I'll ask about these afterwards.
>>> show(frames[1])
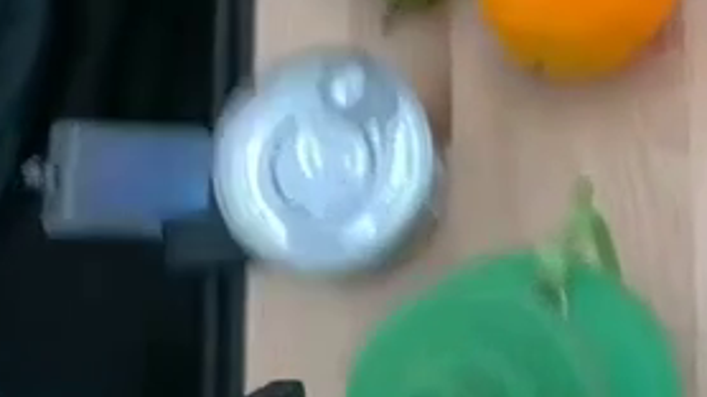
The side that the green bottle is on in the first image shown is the right.
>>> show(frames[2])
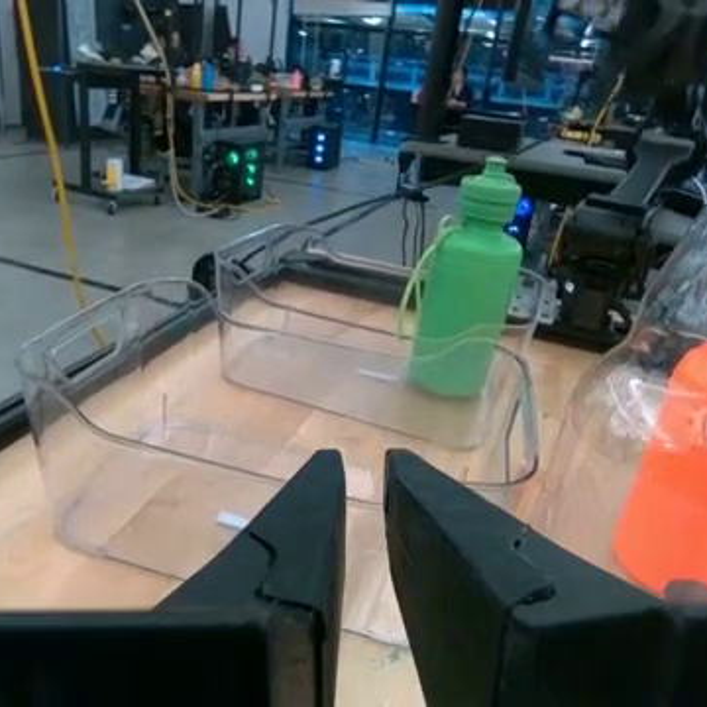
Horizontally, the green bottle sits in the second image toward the right.
